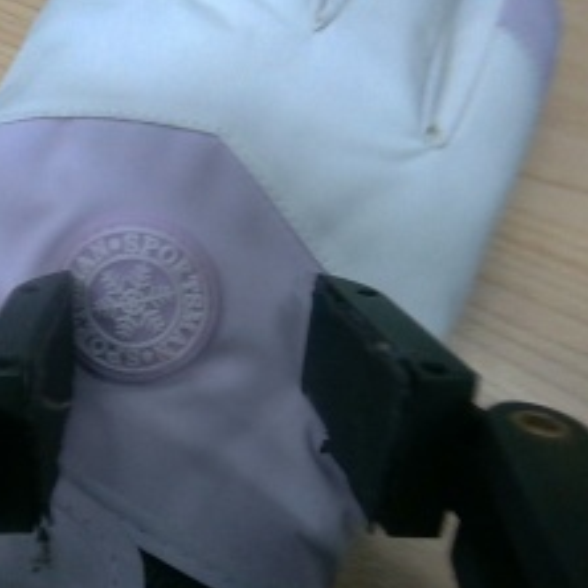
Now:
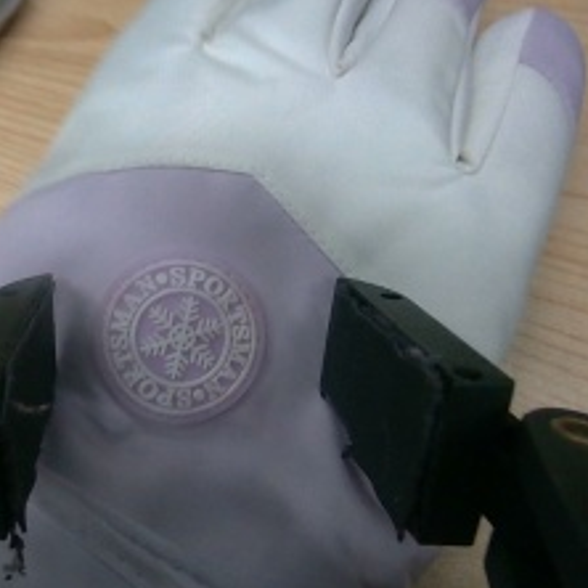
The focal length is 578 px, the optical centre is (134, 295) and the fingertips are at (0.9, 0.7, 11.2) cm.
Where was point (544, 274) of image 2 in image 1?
[486, 253]
